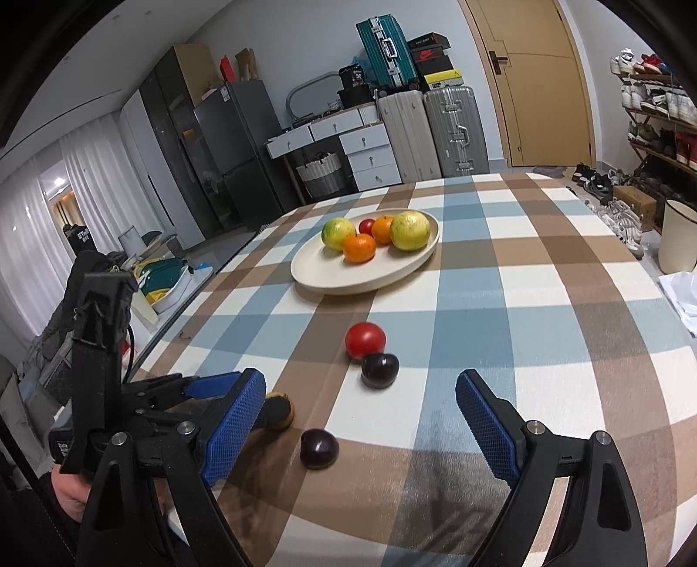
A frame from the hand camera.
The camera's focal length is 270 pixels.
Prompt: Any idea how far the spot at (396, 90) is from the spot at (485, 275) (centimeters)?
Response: Straight line: 191.8 centimeters.

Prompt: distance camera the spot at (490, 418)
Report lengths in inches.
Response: Around 3.1 inches.

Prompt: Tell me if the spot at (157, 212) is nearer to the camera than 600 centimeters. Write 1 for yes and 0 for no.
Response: 1

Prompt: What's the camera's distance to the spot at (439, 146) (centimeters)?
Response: Around 161.4 centimeters.

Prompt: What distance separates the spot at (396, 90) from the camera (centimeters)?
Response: It's about 146.5 centimeters away.

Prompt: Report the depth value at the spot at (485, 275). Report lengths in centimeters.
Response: I'd say 25.5 centimeters.

